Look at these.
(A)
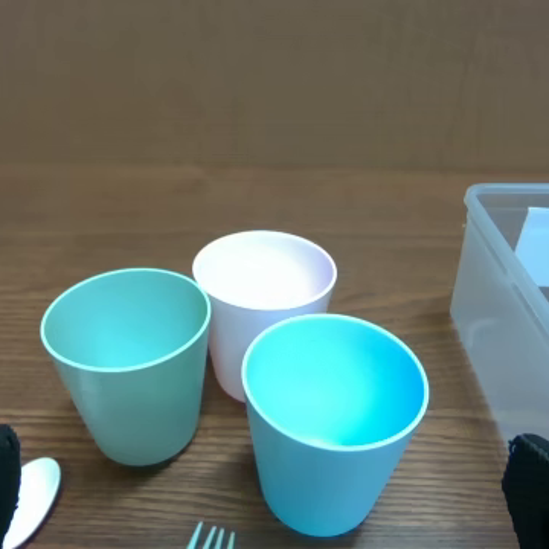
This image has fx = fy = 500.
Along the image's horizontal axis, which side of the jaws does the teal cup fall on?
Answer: left
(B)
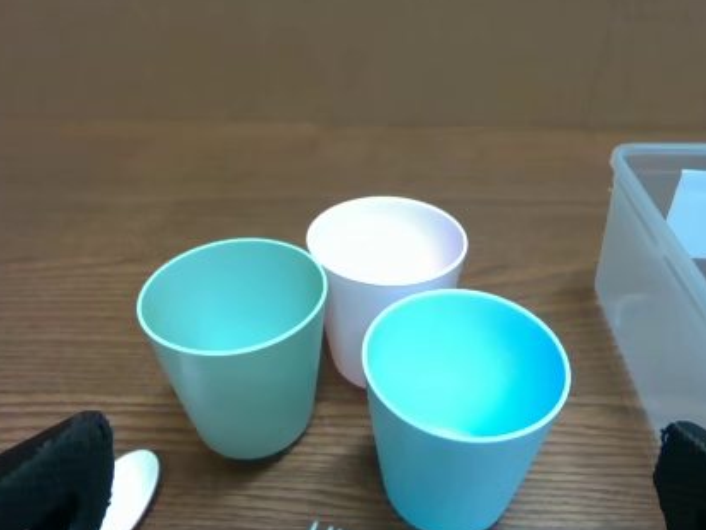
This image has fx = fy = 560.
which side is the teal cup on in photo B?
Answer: left
